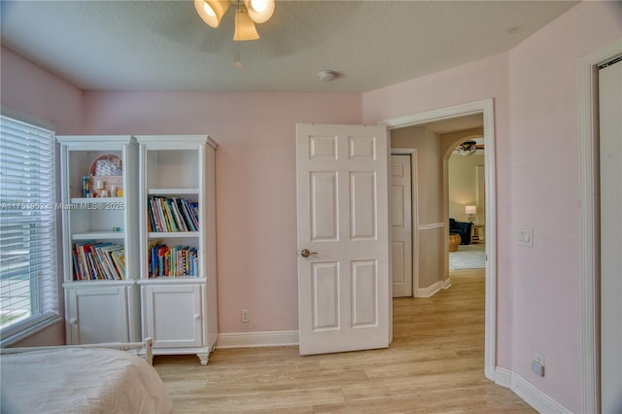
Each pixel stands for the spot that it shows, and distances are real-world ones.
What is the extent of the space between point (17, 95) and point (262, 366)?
275cm

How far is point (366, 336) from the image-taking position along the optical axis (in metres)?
2.42

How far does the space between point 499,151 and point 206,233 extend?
7.95ft

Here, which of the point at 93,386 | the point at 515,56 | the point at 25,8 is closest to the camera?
the point at 93,386

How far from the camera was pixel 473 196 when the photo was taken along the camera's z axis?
828 cm

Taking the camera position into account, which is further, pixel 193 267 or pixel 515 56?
pixel 193 267

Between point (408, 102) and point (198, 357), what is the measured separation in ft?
9.61

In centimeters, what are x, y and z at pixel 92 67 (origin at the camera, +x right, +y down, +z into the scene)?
(-172, -110, 206)

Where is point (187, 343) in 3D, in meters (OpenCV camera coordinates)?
(-1.05, 1.16, 2.21)

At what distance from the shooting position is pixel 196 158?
2.50 meters

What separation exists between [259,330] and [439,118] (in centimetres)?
256

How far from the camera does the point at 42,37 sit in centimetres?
168

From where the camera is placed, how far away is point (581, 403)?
4.81 feet

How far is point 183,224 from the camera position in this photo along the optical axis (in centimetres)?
230

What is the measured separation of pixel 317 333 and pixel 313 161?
5.10 feet

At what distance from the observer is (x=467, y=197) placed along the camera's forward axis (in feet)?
27.2

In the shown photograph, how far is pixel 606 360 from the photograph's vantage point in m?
1.37

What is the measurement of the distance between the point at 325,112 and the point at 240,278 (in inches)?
72.8

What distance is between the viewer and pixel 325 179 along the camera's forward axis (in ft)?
7.75

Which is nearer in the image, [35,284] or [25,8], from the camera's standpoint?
[25,8]

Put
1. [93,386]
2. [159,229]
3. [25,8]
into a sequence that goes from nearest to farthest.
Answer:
[93,386] → [25,8] → [159,229]

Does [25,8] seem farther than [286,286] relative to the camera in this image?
No

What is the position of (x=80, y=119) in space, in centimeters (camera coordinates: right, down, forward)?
(-214, -82, 242)
